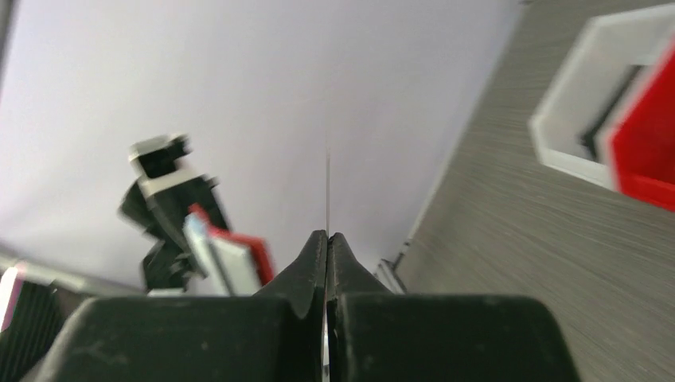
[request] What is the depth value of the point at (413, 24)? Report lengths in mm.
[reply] 759 millimeters
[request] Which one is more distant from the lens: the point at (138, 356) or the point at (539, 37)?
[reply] The point at (539, 37)
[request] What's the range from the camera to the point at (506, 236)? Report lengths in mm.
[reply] 526 millimeters
